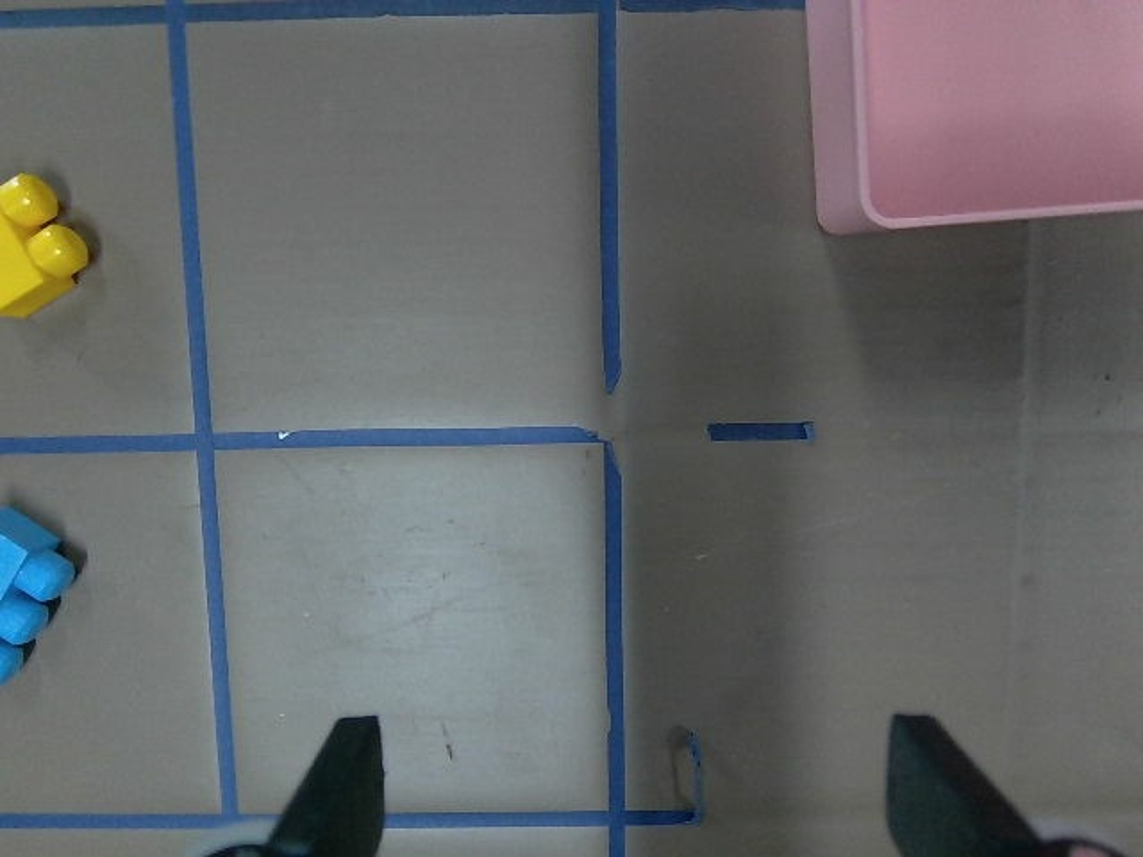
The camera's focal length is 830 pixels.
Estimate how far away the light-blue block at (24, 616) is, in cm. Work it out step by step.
Real size ≈ 2.8 cm
Edge pixels: (24, 595), (24, 643)
Size in pixels = 643 − 595 = 48 px
Depth = focal length × real size / size in pixels = 830 × 2.8 / 48 = 48.4 cm
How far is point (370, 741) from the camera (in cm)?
13.8
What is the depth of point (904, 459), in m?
0.484
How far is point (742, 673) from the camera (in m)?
0.500
